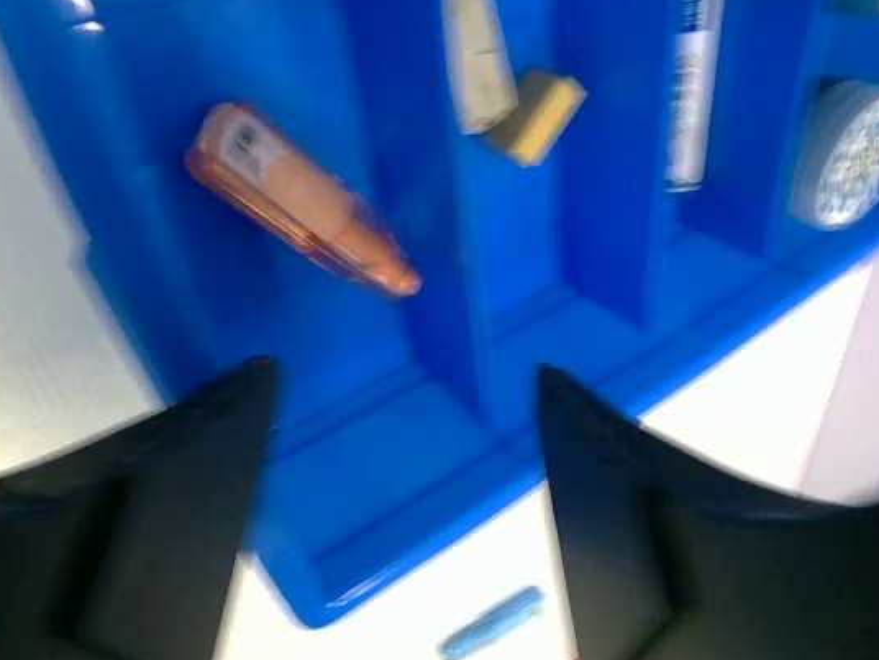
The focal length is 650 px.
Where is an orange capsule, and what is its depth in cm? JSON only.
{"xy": [304, 202], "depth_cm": 18.9}
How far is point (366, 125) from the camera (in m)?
0.216
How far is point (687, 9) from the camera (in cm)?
26.5
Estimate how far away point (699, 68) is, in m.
0.280
